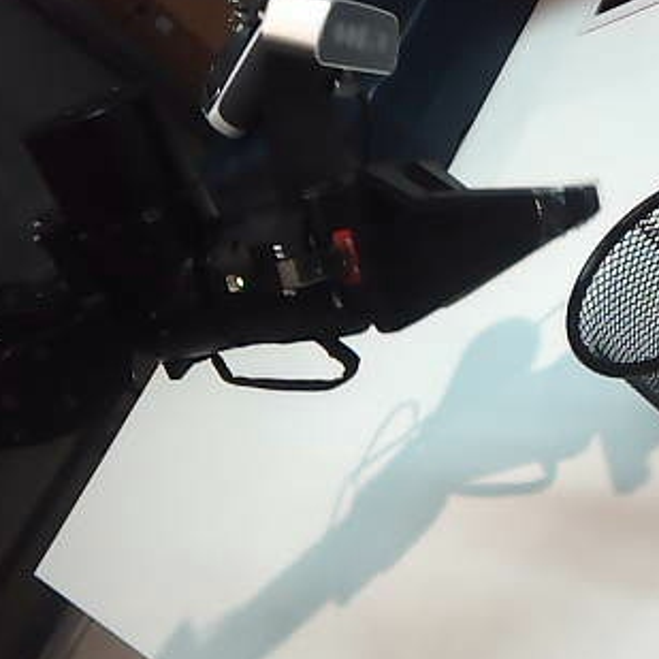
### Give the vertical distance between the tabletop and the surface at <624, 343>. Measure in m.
0.073 m.

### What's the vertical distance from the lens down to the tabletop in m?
0.314 m.

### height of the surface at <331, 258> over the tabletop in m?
0.188 m.

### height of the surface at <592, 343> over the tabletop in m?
0.089 m.

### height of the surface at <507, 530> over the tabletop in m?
0.000 m.

